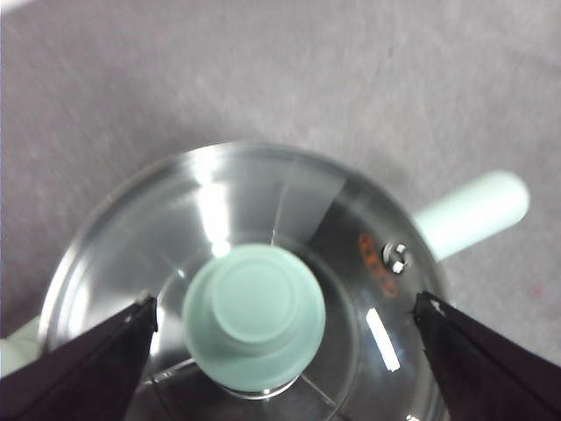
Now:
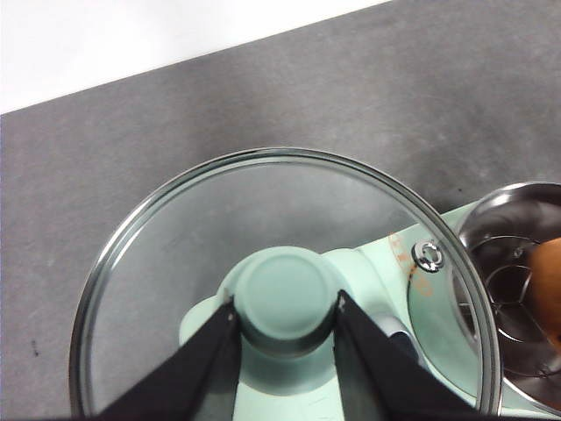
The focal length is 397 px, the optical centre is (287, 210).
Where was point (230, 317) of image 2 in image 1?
on the gripper
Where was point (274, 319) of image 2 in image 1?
moved
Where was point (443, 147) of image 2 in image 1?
[188, 129]
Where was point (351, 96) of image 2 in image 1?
[55, 93]
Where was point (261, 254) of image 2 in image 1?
moved
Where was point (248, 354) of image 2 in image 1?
moved
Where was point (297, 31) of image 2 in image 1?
out of view
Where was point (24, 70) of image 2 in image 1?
out of view
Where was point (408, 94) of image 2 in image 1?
[133, 71]
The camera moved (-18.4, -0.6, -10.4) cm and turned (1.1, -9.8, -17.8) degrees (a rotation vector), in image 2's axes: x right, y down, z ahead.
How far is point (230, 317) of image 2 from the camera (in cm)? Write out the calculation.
In image 1: it moves with the camera, so can't triangulate
Depth by eye ≈ 10.4 cm
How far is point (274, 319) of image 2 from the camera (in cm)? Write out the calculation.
In image 1: it moved, so can't triangulate
Depth by eye ≈ 10.8 cm
